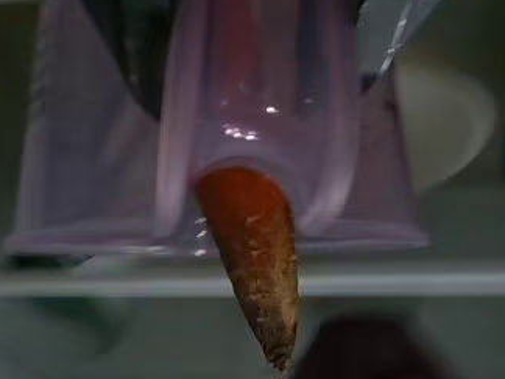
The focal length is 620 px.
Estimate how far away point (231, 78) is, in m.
0.075
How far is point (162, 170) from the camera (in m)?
0.076
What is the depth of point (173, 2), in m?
0.070
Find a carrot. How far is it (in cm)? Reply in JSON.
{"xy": [251, 248], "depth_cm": 7.0}
